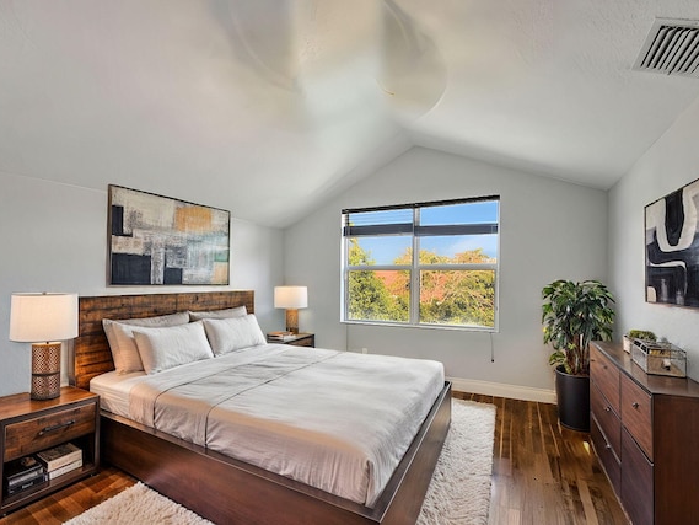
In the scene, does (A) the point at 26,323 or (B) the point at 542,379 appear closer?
(A) the point at 26,323

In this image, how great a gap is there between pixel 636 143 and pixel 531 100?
34.9 inches

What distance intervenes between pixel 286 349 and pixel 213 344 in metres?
0.70

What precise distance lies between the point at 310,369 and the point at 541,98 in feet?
8.21

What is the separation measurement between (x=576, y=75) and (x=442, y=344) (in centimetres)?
311

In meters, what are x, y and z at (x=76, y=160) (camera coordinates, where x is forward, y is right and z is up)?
(2.61, -1.99, 0.74)

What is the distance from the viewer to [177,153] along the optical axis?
295 centimetres

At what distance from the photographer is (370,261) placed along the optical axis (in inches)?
190

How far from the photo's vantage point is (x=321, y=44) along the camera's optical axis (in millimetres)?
2292

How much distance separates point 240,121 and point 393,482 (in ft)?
8.86

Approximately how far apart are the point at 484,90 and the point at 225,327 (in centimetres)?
301

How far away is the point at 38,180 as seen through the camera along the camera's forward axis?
8.55 ft

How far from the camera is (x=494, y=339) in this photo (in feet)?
13.0

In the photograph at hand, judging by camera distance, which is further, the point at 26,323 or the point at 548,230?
the point at 548,230

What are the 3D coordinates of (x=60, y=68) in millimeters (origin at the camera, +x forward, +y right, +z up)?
(1944, -1564, 1053)

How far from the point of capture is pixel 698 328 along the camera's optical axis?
182 centimetres

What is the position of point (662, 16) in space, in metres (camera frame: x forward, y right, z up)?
(1.35, 1.22, 0.96)

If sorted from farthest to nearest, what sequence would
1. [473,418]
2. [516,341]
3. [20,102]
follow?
[516,341] > [473,418] > [20,102]

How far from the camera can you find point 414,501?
1836 millimetres

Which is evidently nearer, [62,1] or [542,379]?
[62,1]

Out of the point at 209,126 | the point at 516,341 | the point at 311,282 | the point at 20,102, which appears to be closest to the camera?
the point at 20,102

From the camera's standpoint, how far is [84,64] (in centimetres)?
196

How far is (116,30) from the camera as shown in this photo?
1.83 m
